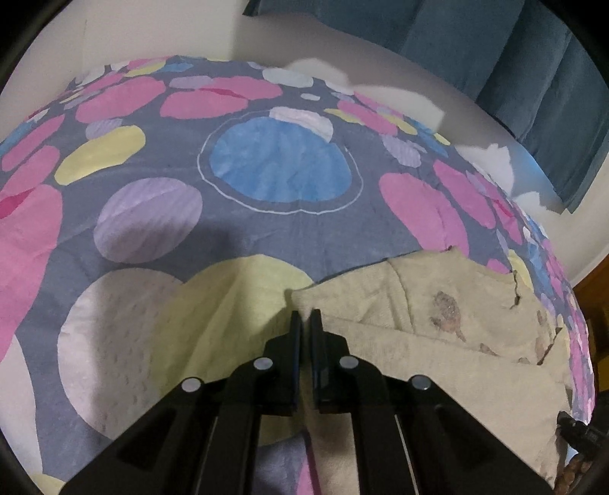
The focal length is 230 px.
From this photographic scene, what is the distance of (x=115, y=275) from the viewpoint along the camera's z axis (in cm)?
9.1

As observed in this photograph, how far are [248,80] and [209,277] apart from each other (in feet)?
1.217

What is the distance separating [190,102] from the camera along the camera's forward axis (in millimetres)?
215

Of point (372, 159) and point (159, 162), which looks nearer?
point (159, 162)

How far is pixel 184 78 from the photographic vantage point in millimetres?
260

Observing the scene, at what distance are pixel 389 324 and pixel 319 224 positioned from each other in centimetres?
8.0

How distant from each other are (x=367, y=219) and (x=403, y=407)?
0.472ft

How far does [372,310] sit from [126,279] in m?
0.135

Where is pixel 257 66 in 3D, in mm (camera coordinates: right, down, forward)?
(-103, -406, 364)

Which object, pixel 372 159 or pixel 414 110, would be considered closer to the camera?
pixel 372 159

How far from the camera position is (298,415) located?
0.283 feet

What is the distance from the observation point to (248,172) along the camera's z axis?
16.8 cm

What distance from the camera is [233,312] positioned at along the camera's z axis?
106mm

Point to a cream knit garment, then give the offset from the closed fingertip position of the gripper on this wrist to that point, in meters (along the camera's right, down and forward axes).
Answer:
[438,343], offset (0.084, 0.020, -0.007)

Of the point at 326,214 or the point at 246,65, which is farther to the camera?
the point at 246,65

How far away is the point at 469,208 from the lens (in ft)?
0.910

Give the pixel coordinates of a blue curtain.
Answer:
(495, 57)

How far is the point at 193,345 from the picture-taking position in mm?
91

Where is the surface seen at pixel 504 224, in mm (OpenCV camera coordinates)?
(380, -63, 320)

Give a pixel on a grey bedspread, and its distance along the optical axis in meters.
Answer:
(267, 236), 0.139 meters
